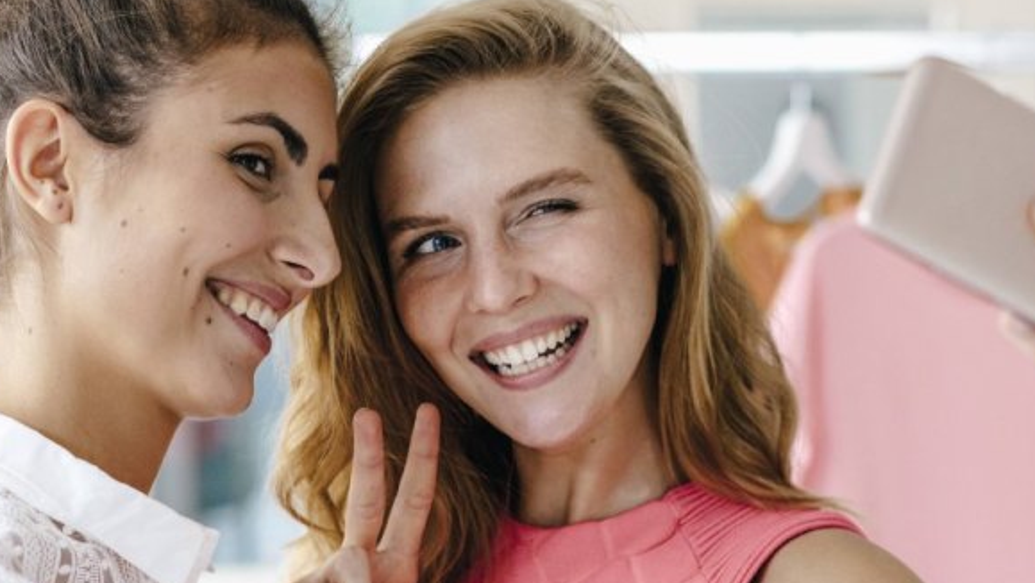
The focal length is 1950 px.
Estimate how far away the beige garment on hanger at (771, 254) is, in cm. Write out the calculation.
Edges: (859, 186), (758, 308)
Actual size ≈ 18.4 cm
Size in the image = √((859 − 758)² + (308 − 186)²) = 158 px
Depth = focal length × actual size ÷ size in the image = 1950 × 18.4 ÷ 158 = 227.1 cm
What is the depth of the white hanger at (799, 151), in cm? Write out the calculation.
Edges: (794, 82), (843, 190)
Actual size ≈ 13.6 cm
Size in the image = √((843 − 794)² + (190 − 82)²) = 119 px
Depth = focal length × actual size ÷ size in the image = 1950 × 13.6 ÷ 119 = 222.9 cm
